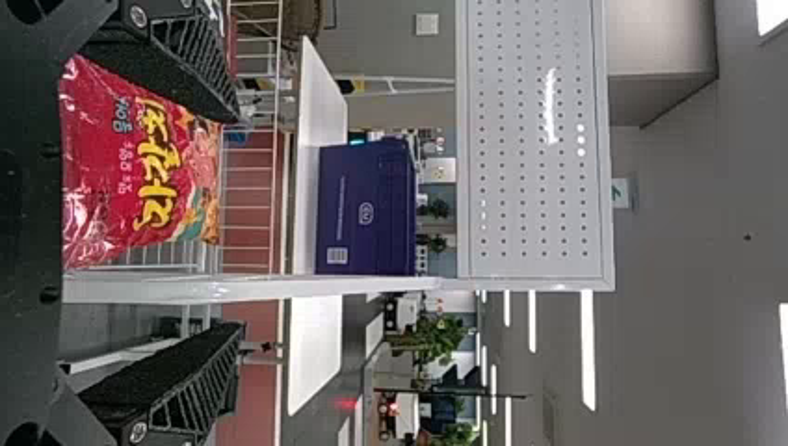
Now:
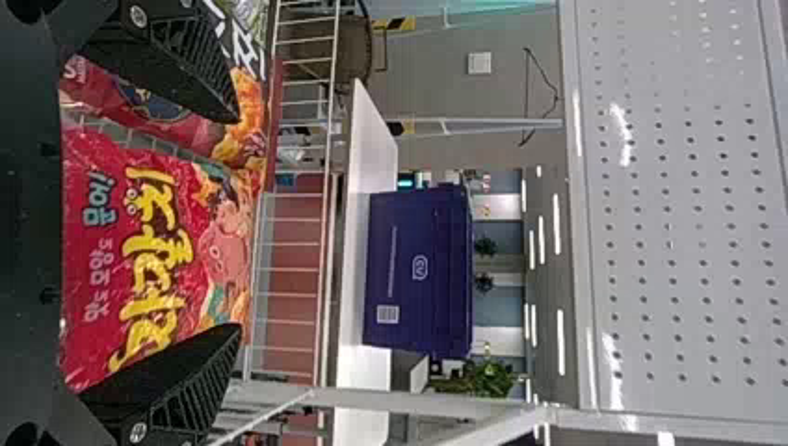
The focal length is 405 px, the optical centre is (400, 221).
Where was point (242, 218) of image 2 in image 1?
[211, 143]
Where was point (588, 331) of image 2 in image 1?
[465, 225]
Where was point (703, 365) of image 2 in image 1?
[537, 245]
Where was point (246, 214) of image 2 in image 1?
[214, 141]
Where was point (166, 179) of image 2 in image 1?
[159, 106]
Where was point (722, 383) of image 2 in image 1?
[547, 256]
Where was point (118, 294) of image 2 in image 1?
[136, 179]
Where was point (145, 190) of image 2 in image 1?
[148, 112]
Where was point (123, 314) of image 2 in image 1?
[140, 193]
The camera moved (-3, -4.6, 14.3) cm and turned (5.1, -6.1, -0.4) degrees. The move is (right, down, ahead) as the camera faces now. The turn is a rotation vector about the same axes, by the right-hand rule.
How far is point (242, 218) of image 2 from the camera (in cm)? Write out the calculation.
Match in image 1: (211, 143)
Lens distortion: small
Without the rotation = (211, 143) rotated by (-5.1, 6.1, 0.4) degrees = (264, 181)
Shift in y = 181 - 218 = -37 px
Pixels from centre = 181 - 221 = -40 px
Depth = (focal length · move down - pixels from centre · move ahead) / shift = (405 · (-4.6) - (-40) · 14.3) / (-37) = (-1863 - (-572)) / (-37) = -1291 / (-37) = 34.9 cm
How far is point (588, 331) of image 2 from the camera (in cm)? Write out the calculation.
Match in image 1: (465, 225)
Lens distortion: small
Without the rotation = (465, 225) rotated by (-5.1, 6.1, 0.4) degrees = (510, 262)
Shift in x = 510 - 588 = -78 px
Pixels from centre = 510 - 400 = 110 px
Depth = (focal length · move right - pixels from centre · move ahead) / shift = (405 · (-3) - 110 · 14.3) / (-78) = (-1215 - 1573) / (-78) = -2788 / (-78) = 35.7 cm
